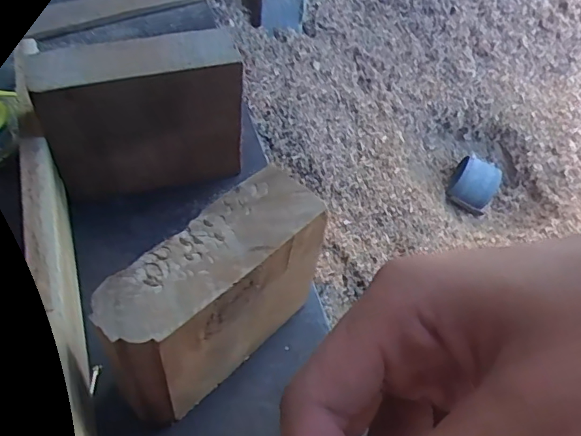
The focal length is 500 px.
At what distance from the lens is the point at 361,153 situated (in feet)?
4.50

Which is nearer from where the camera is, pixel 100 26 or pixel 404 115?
pixel 100 26

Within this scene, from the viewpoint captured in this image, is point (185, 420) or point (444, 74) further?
point (444, 74)

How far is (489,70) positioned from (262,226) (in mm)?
1526

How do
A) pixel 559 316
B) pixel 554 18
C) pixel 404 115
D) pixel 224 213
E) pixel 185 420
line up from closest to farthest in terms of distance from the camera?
pixel 559 316
pixel 224 213
pixel 185 420
pixel 404 115
pixel 554 18

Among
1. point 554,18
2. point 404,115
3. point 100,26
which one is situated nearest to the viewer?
point 100,26

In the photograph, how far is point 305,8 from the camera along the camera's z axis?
1.51 m

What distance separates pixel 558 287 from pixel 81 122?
25.2cm

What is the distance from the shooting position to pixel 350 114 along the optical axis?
55.01 inches

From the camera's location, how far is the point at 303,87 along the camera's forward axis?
136.5 cm

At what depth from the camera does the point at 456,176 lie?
145.9cm

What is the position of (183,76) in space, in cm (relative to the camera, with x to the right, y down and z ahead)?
(-6.0, -7.9, 28.0)

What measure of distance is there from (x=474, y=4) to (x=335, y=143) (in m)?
0.68

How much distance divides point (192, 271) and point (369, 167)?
119.4cm

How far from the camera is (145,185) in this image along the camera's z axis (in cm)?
33.7

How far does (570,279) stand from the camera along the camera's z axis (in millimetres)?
138

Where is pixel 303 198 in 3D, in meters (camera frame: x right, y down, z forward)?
(0.006, -0.009, 0.229)

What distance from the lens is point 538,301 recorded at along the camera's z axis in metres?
0.13

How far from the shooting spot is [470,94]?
1512 millimetres

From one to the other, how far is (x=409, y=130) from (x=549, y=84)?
21.10 inches

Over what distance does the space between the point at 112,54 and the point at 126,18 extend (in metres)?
0.27

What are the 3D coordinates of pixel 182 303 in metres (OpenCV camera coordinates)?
(-0.041, 0.032, 0.190)
